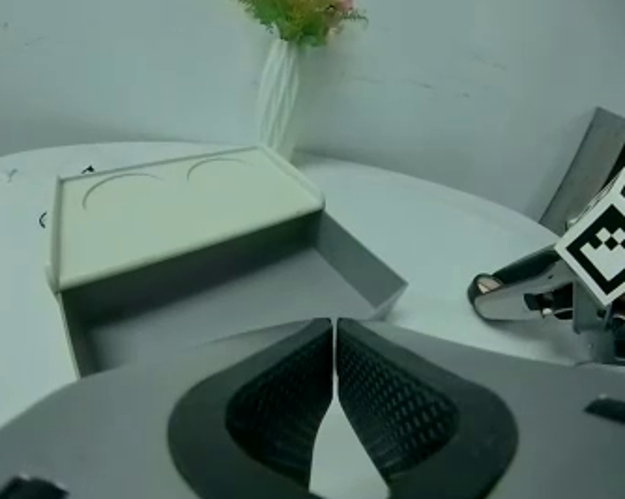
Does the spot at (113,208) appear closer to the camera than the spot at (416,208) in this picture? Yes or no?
Yes
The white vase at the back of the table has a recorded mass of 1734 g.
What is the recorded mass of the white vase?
1734 g
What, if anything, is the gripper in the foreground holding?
The gripper does not appear to be holding anything.
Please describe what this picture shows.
A wrist-mounted camera view shows a dark gripper in front of an open, shallow grey box with a pale cover on a round white table, with a white vase of flowers behind it and another mechanical device bearing a black-and-white marker to the right.
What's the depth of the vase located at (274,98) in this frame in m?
About 0.363 meters
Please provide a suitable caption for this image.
A robotic gripper faces a partly covered box on a white table.
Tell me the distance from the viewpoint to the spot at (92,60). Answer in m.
About 0.349 meters
